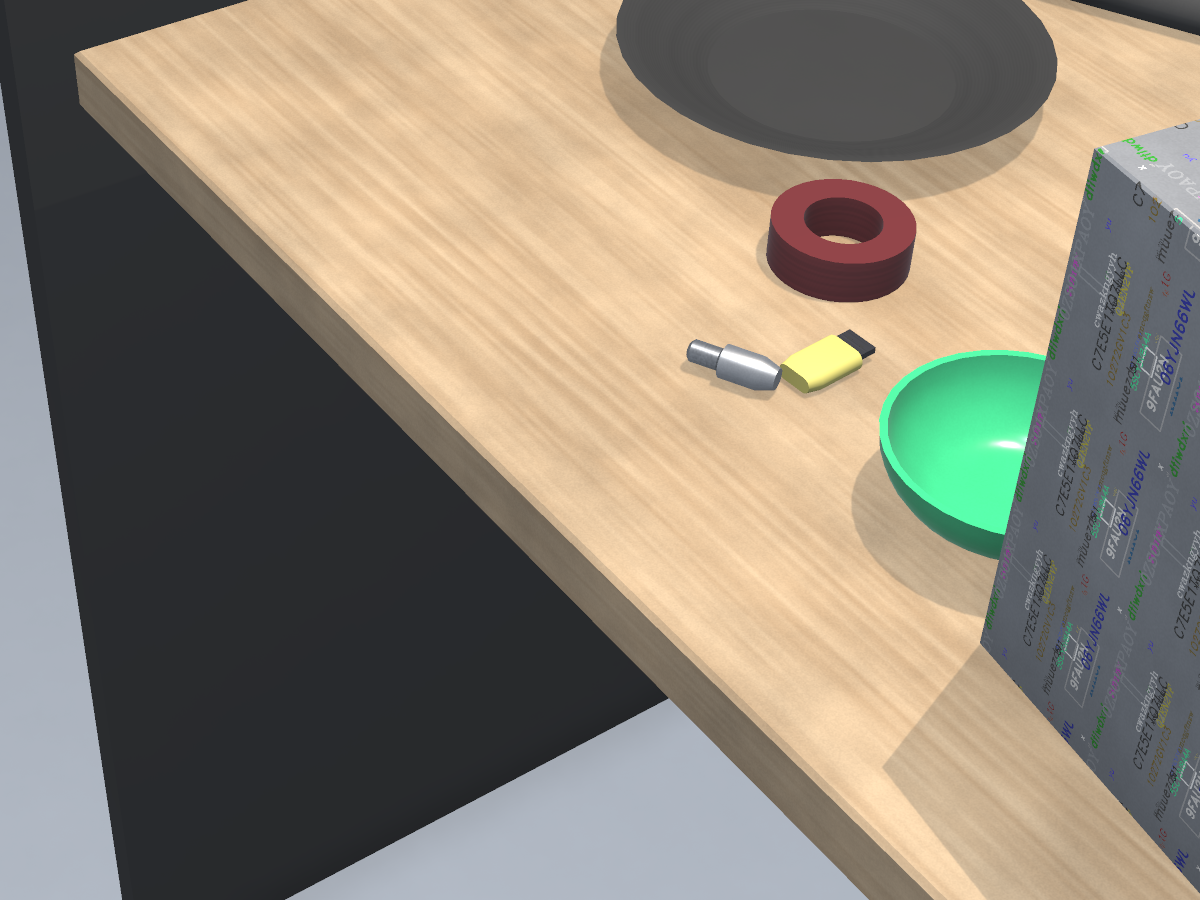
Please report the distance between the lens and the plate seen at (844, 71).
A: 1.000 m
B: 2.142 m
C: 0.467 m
A
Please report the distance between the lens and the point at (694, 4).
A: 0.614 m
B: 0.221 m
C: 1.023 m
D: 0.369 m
C
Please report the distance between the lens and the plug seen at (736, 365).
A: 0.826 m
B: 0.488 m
A
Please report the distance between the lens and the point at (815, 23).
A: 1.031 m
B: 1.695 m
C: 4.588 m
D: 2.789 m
A
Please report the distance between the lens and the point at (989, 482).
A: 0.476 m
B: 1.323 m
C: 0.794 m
C
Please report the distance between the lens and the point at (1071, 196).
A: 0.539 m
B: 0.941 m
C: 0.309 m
B
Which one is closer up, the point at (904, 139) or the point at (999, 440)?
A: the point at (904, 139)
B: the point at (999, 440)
B
